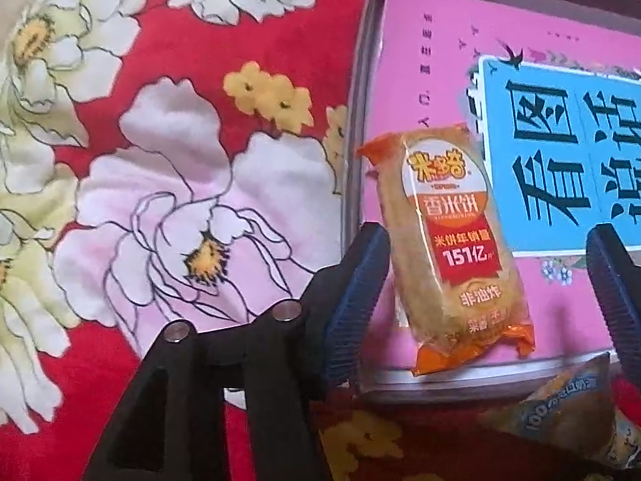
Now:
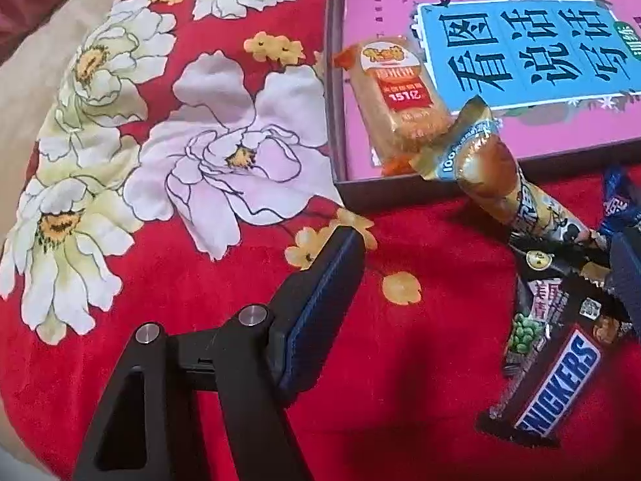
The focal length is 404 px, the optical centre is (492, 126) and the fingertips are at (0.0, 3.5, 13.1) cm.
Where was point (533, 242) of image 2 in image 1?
[592, 464]
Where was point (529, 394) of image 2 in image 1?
out of view
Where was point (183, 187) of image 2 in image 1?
[127, 305]
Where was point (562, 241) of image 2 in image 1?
[626, 467]
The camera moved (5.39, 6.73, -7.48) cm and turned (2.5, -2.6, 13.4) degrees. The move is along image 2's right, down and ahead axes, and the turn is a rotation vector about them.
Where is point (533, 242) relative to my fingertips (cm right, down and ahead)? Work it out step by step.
In image 1: (592, 464)
Lens distortion: too large to triangulate
Depth by eye ≈ 17.3 cm
Right of the camera = (x - centre x) * depth / focal length = (533 - 492) * 17.3 / 404 = 1.8 cm
Down from the camera = (y - centre y) * depth / focal length = (242 - 126) * 17.3 / 404 = 5.0 cm
Offset = (right, down, depth) - fingertips = (1.8, 5.0, 17.3) - (0.0, 3.5, 13.1) = (1.8, 1.5, 4.2) cm
Would closing now pinch that exact spot? no
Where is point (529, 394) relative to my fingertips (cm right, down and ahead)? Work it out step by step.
In image 1: out of view, so can't triangulate
Depth by eye ≈ 14.1 cm
Right of the camera ≈ 1.5 cm
Down from the camera ≈ 11.1 cm
Offset = (right, down, depth) - fingertips = (1.5, 11.1, 14.1) - (0.0, 3.5, 13.1) = (1.5, 7.6, 1.0) cm
Would closing now pinch that exact spot? no
